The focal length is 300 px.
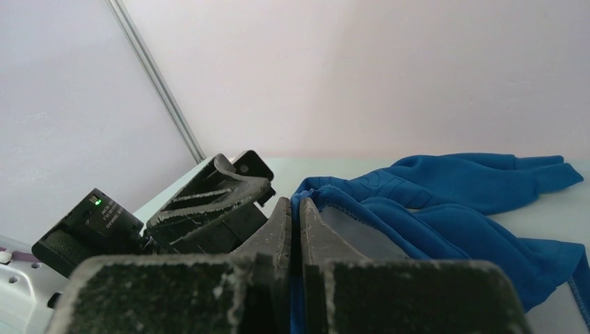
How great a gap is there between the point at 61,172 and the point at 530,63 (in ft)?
3.439

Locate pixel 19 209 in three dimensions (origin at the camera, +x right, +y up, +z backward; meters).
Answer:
(-0.679, -0.103, -0.722)

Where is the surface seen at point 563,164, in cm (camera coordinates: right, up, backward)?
(37.6, 0.4, -41.8)

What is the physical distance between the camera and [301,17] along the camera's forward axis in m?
0.598

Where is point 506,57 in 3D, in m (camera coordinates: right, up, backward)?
(0.322, 0.170, -0.458)

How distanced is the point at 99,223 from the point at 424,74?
53.0 cm

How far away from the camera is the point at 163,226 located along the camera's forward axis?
18.7 centimetres

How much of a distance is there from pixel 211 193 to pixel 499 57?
1.614 feet

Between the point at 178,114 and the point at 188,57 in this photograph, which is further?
the point at 178,114

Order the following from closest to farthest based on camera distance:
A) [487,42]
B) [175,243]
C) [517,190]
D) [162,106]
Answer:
[175,243] → [517,190] → [487,42] → [162,106]

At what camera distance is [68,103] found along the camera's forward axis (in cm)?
78.9

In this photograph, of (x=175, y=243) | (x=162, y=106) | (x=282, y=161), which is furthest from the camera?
(x=162, y=106)

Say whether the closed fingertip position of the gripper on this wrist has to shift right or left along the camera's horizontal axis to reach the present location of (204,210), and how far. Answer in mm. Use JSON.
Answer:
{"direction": "left", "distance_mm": 55}

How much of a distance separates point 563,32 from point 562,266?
32.4cm

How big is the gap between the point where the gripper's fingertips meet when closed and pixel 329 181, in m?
0.368

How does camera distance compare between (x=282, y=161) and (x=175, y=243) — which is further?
(x=282, y=161)

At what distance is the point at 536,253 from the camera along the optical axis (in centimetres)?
31.4

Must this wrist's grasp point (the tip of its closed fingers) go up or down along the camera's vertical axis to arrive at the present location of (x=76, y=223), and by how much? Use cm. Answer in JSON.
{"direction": "down", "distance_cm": 2.5}

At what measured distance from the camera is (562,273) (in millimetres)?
291

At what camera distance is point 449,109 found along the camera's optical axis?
54.3 cm

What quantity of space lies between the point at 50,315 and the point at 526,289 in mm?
440

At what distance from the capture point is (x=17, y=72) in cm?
71.0

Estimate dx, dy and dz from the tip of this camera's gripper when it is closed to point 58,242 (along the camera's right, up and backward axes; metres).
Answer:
(-0.180, -0.039, -0.074)

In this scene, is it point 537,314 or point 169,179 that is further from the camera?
point 169,179

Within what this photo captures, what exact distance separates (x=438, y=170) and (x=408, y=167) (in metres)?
0.058

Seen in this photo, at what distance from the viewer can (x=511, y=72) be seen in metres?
0.464

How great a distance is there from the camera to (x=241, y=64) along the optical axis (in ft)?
2.453
